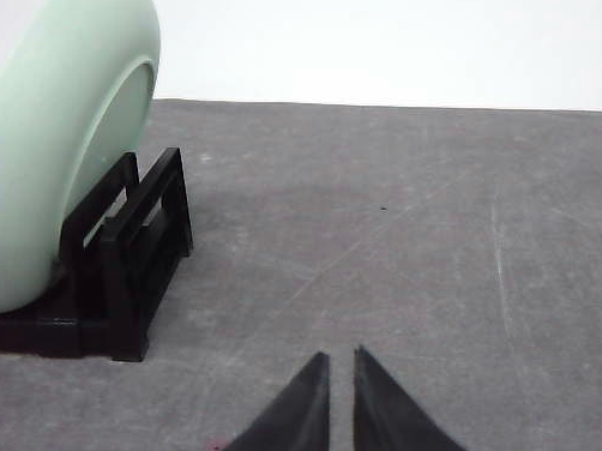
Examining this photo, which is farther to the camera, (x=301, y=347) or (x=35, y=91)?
(x=301, y=347)

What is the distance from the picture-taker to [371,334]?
318 millimetres

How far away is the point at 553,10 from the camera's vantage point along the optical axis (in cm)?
64.3

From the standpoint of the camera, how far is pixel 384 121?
2.130ft

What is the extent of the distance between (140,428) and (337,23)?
1.781ft

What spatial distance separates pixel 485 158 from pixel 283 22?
30.0 centimetres

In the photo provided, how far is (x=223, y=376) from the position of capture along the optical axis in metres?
0.290

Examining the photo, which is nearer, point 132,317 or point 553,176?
point 132,317

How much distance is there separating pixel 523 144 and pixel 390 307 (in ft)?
1.118

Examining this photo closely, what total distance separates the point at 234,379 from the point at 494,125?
0.486m

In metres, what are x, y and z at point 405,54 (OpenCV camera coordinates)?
(0.132, -0.214, 0.678)

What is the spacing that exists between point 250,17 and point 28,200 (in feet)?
1.642

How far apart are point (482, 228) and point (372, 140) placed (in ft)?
0.665

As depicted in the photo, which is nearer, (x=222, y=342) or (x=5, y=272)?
(x=5, y=272)

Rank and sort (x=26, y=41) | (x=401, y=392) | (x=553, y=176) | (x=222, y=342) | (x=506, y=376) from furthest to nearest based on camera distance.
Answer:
(x=553, y=176) → (x=222, y=342) → (x=506, y=376) → (x=26, y=41) → (x=401, y=392)

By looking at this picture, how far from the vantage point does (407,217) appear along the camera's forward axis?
17.40 inches

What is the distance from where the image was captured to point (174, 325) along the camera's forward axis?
0.327 meters

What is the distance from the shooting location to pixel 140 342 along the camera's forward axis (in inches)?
11.85

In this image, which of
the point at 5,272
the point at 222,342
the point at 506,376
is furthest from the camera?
the point at 222,342

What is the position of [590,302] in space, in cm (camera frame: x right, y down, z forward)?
(18.9, 5.1, 34.2)

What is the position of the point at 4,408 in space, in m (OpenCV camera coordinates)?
(-0.144, 0.089, 0.275)

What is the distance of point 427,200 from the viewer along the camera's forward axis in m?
0.468

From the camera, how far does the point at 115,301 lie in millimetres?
285
